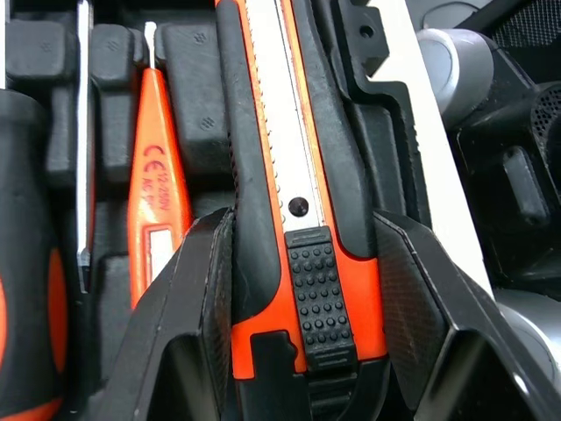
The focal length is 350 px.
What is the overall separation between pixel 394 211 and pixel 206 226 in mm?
58

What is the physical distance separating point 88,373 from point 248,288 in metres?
0.052

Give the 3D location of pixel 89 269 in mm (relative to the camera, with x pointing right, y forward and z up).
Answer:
(-54, 96, -17)

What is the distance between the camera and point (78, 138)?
100mm

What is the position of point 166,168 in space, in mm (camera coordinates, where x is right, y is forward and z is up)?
(-33, 100, 12)

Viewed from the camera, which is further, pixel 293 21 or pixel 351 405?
pixel 293 21

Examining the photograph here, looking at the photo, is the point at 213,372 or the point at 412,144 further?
the point at 412,144

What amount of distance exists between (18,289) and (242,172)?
62 millimetres

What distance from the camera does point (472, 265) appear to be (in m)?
0.133

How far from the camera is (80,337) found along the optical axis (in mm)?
95

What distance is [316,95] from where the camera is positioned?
0.340ft

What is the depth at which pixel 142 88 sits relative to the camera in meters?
0.108

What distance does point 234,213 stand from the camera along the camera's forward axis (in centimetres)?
9.1

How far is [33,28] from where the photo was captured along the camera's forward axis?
103mm

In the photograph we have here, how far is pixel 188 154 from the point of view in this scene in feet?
0.342

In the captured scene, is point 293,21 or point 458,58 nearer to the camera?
point 293,21
